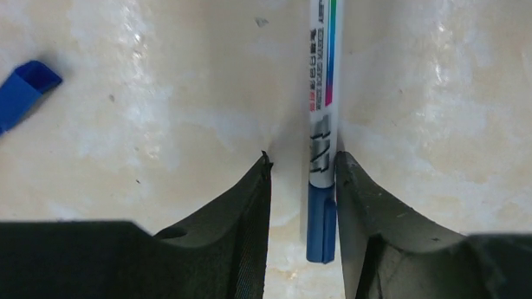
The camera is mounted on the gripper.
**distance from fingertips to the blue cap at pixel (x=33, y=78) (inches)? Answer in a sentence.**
The gap between the jaw tips and the blue cap at pixel (x=33, y=78) is about 4.0 in.

